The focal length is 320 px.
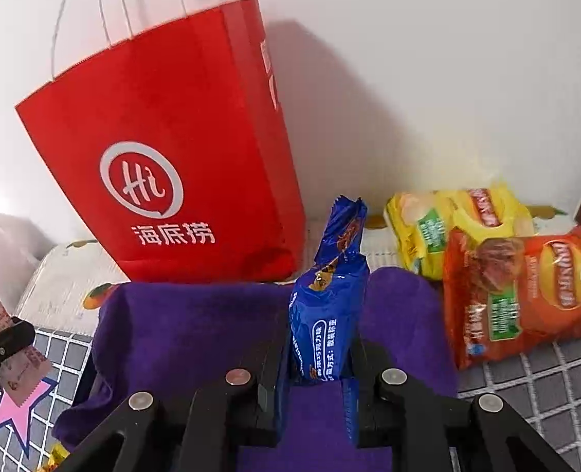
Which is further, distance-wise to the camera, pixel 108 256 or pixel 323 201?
pixel 108 256

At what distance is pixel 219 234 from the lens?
0.285 meters

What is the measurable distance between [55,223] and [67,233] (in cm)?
3.1

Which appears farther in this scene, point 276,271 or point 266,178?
point 276,271

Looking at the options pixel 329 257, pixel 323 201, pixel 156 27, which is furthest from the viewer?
pixel 323 201

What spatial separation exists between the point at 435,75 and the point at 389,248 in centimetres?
20.0

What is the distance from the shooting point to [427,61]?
0.876 feet

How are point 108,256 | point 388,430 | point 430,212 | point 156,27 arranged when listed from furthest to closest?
point 108,256 > point 430,212 > point 156,27 > point 388,430

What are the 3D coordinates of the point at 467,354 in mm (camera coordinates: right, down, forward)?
(140, 96, 213)

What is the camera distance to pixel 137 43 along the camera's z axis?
165mm

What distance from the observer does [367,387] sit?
7.2cm

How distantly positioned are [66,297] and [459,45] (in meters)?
0.609

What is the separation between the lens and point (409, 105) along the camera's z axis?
0.998ft

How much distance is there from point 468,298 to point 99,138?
1.079ft

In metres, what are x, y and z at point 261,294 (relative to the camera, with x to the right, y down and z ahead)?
(-0.027, 0.054, 0.293)

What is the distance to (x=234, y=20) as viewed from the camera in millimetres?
172

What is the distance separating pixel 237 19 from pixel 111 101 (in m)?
0.109

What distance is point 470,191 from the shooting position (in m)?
0.305

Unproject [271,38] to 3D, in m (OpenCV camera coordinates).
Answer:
(-0.022, -0.194, 0.268)

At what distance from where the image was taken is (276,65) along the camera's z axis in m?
0.288

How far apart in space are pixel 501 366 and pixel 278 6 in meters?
0.388

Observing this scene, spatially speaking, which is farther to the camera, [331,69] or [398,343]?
[331,69]

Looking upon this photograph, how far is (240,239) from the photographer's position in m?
0.289
